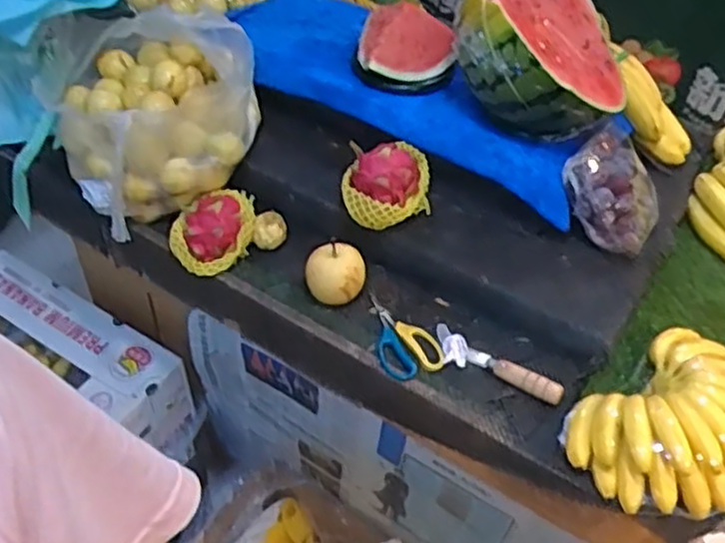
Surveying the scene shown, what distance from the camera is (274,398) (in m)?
1.413

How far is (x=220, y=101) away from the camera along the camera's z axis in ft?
3.429

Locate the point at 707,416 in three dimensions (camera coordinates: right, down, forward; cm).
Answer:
(39.3, 16.6, 83.6)

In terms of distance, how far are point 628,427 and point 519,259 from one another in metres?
0.255

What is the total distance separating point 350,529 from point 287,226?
0.800m

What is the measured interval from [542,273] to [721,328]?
0.292 meters

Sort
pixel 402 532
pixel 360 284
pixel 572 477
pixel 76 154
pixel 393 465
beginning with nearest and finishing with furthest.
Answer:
1. pixel 572 477
2. pixel 360 284
3. pixel 76 154
4. pixel 393 465
5. pixel 402 532

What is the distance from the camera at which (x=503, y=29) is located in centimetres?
84.4

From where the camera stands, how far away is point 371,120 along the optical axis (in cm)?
106.9

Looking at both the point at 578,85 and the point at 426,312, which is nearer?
the point at 578,85

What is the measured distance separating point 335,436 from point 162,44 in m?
0.752

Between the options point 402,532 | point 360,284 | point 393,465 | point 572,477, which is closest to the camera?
point 572,477

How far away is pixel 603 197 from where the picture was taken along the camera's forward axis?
3.073 feet

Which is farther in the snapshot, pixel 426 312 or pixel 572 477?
pixel 426 312

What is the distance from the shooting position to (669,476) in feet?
2.580

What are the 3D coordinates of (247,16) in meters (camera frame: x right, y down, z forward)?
(-0.193, -0.427, 1.226)

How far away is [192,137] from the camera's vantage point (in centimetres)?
101.6

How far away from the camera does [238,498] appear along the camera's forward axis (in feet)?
5.178

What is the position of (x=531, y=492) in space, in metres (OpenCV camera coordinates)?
(0.205, 0.268, 0.888)

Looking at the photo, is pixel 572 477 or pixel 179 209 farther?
pixel 179 209

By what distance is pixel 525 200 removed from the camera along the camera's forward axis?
98.4 cm

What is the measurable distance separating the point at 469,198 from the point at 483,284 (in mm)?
155

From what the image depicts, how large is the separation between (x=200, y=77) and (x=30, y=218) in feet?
1.241
